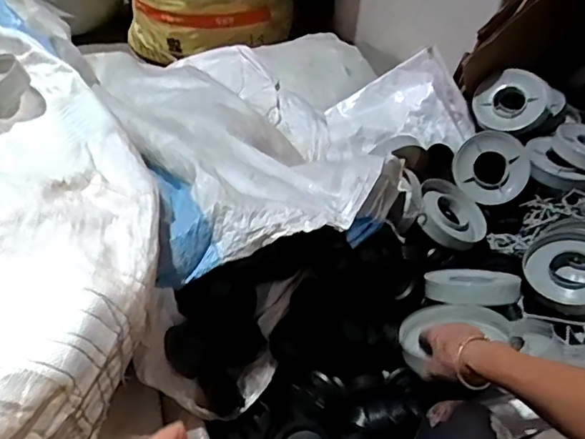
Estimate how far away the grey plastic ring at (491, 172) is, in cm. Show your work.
Edge pixels: (451, 167), (531, 167)
Real size ≈ 17.1 cm
Size in pixels = 531 − 451 = 80 px
Focal length ≈ 520 px
Distance from the camera = focal length × real size ÷ size in pixels = 520 × 17.1 ÷ 80 = 111.2 cm
